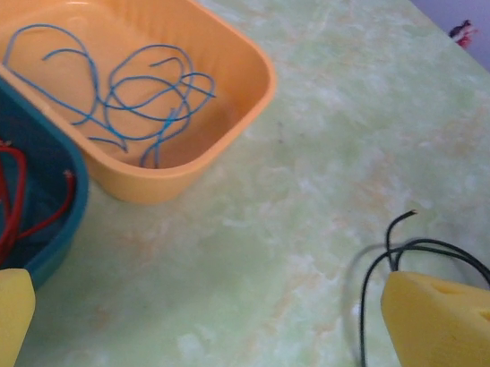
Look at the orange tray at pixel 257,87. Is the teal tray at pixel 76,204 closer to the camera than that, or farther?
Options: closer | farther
closer

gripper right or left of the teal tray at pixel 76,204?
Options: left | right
right

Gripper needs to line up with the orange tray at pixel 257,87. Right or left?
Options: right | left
right

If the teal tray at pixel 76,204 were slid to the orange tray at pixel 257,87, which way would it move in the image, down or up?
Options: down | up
up

